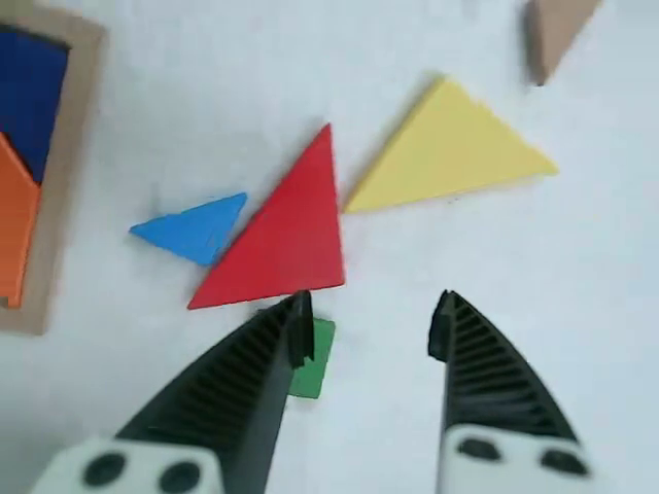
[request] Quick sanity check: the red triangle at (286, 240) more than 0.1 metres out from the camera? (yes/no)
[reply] yes
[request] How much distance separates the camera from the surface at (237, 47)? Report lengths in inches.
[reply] 7.2 inches
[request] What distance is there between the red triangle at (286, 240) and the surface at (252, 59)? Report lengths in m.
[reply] 0.073 metres
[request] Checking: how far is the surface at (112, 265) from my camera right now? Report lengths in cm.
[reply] 19.5 centimetres
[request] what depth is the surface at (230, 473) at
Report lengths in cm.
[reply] 7.4 centimetres
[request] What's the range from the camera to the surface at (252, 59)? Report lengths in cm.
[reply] 18.3 centimetres
